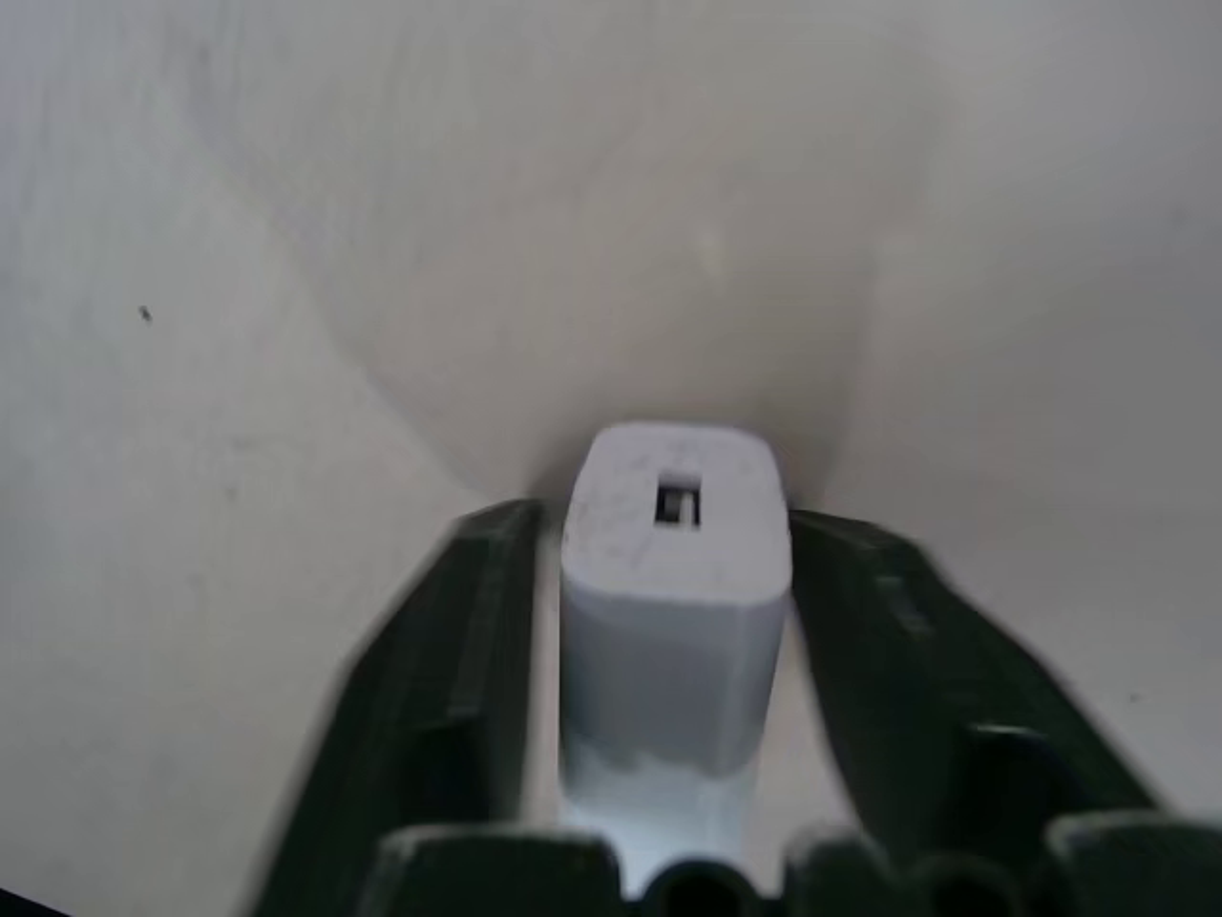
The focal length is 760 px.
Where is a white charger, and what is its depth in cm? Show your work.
Pixel: (676, 574)
Edge pixels: (560, 656), (778, 656)
Apparent size = 778 - 560 = 218 px
Real size ≈ 2.4 cm
Depth = focal length · real size / apparent size = 760 · 2.4 / 218 = 8.4 cm
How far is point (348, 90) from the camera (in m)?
0.084
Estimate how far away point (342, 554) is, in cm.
11.5
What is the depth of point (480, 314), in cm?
9.5
